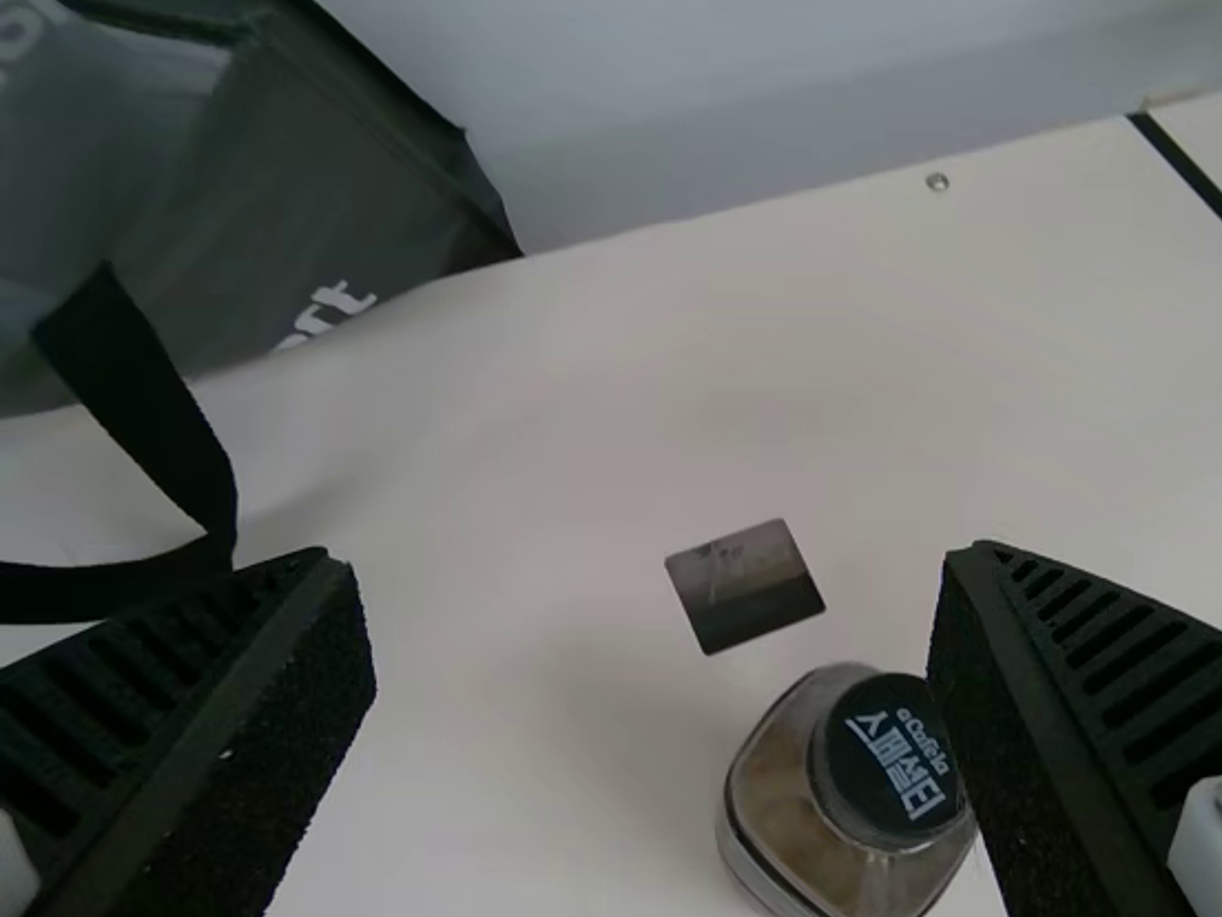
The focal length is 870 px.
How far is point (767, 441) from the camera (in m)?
0.437
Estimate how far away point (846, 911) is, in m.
0.221
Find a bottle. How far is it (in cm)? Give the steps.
Location: (802, 807)
Edges: (752, 733), (958, 871)
Apparent span = √((958 - 752)² + (871 - 733)²) = 248 px
True span ≈ 6.4 cm
Distance = focal length × true span / apparent span = 870 × 6.4 / 248 = 22.5 cm
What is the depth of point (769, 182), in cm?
76.8
